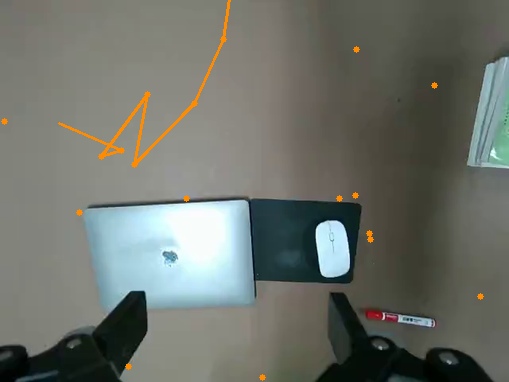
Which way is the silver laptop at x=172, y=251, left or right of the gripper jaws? Going by the photo, left.
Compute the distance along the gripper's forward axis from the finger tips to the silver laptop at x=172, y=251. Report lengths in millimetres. About 409 mm.
